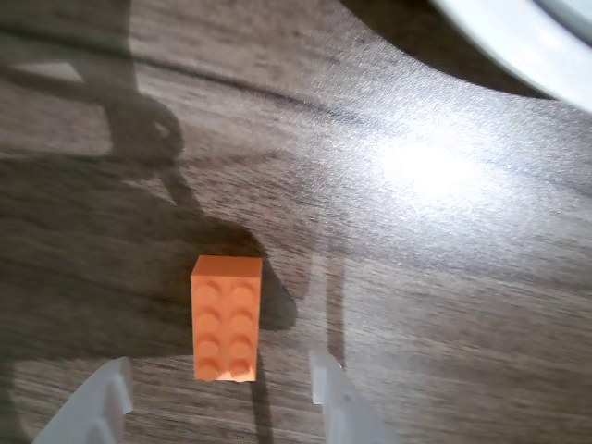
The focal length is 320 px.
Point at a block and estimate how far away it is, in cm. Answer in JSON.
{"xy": [225, 282], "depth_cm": 7.2}
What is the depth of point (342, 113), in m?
0.069
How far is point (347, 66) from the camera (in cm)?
6.6
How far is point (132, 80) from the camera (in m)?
0.066
